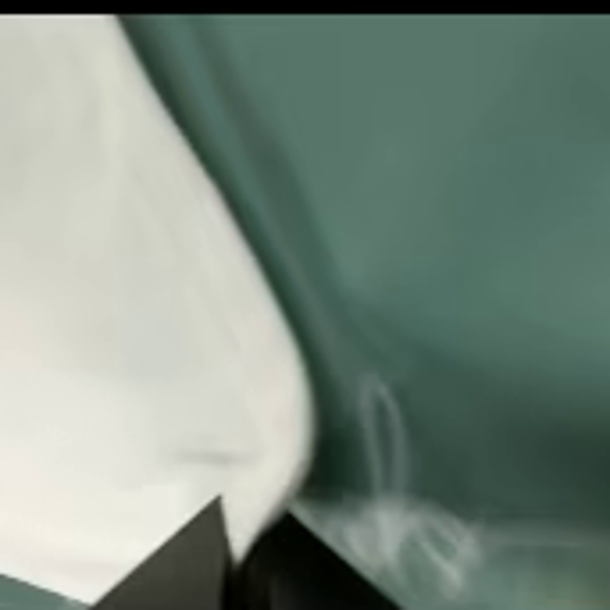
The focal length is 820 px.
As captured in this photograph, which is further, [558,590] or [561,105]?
[558,590]

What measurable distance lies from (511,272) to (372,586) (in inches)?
2.35

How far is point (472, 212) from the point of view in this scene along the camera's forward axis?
11.7 cm

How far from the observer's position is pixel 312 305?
14.7cm

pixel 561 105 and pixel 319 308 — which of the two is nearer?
pixel 561 105

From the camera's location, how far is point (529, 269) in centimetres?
11.7

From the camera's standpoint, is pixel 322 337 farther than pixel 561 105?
Yes

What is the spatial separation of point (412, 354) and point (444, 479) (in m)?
0.028

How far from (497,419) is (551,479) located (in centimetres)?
1.3

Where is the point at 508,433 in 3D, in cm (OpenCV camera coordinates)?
(3.3, 2.1, 13.7)

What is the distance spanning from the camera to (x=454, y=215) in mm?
119

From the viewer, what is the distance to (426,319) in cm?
13.3

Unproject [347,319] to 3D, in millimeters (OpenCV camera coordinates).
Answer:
(7, 3, 144)

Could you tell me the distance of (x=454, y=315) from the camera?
0.425 feet

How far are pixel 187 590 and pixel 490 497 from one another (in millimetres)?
56

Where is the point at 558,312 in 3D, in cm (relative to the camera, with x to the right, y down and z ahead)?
(3.5, 0.1, 11.8)

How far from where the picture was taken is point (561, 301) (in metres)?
0.117

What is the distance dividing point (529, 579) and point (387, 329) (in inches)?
2.20

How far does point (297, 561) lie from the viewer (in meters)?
0.148

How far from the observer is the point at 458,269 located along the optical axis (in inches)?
4.89

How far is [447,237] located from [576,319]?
0.021 meters
